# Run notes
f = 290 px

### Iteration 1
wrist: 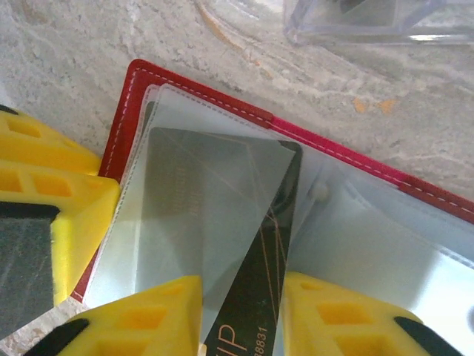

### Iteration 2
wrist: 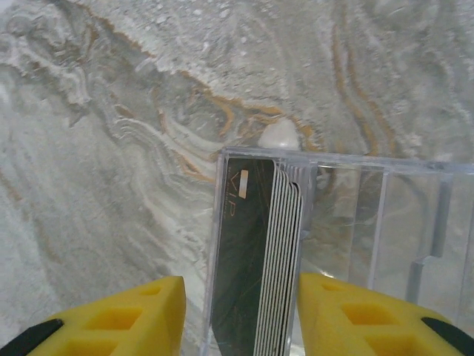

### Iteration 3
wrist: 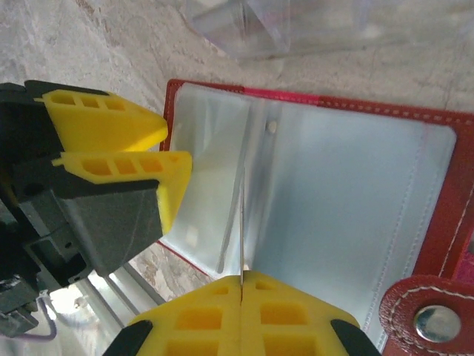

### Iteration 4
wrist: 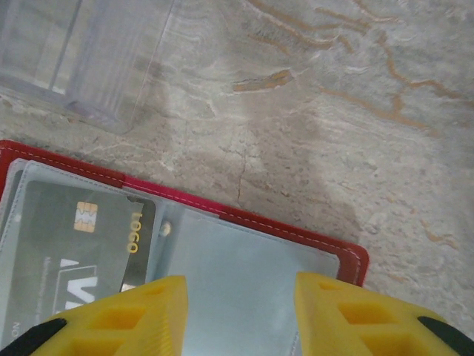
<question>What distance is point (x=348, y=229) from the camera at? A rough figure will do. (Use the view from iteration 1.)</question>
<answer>9 cm</answer>
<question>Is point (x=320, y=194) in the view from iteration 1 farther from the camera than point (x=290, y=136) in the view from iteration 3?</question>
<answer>no</answer>
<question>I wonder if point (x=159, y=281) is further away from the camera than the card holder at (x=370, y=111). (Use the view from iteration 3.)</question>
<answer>yes</answer>
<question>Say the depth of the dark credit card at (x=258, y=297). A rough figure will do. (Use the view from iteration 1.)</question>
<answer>9 cm</answer>
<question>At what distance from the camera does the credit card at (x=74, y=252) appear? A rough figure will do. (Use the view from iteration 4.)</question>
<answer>11 cm</answer>
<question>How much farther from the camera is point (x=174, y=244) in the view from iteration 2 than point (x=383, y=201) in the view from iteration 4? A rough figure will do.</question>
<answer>5 cm</answer>
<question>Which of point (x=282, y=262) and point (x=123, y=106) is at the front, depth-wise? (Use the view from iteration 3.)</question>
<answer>point (x=282, y=262)</answer>
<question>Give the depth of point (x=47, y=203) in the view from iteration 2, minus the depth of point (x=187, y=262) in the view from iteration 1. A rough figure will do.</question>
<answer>9 cm</answer>
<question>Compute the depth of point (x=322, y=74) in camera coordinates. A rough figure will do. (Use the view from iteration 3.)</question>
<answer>12 cm</answer>
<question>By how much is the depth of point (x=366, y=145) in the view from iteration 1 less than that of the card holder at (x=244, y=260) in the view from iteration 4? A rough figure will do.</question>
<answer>3 cm</answer>
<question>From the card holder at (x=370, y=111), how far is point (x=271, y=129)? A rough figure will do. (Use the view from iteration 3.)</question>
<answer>4 cm</answer>
